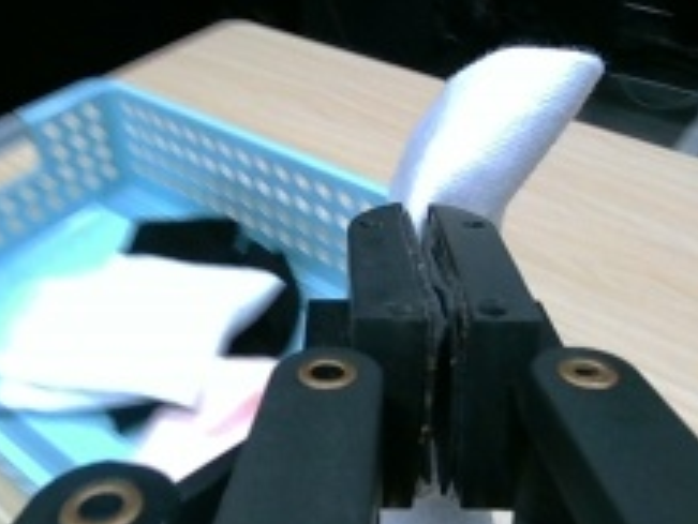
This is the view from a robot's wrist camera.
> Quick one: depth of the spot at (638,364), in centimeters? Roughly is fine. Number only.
38
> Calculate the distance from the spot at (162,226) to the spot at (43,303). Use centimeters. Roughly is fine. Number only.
9
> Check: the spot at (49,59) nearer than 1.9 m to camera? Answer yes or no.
yes
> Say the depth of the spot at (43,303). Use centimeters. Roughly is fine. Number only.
38
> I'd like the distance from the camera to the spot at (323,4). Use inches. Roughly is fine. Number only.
63
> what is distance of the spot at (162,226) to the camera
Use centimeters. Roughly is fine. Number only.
44
